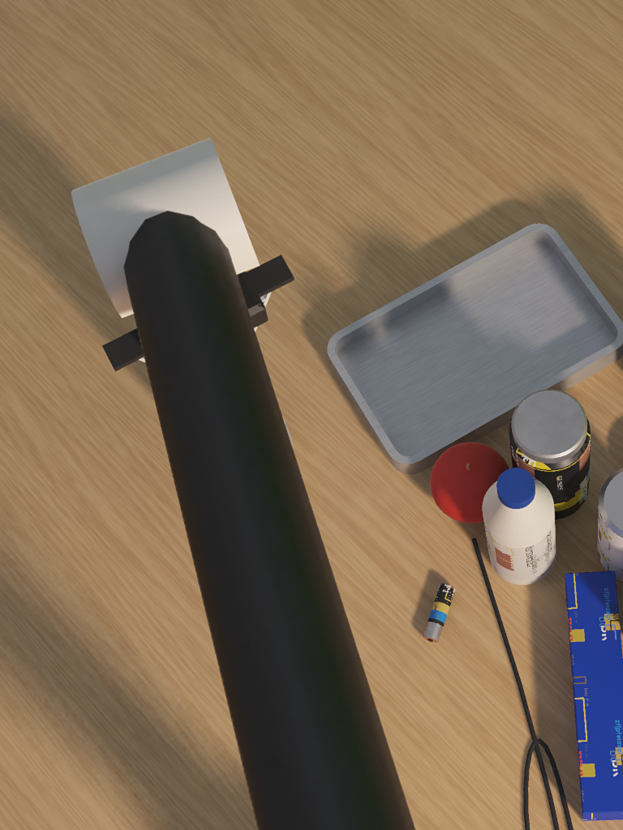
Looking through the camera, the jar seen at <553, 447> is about 127 centimeters away.
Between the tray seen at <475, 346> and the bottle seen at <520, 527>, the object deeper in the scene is the tray.
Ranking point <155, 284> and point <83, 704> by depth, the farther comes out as point <83, 704>.
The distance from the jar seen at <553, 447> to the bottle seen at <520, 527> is 7 centimeters.
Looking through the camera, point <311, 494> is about 145 centimeters away.
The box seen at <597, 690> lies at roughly 130 centimeters from the camera.
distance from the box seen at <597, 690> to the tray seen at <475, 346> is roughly 35 centimeters
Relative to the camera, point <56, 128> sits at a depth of 165 centimeters.
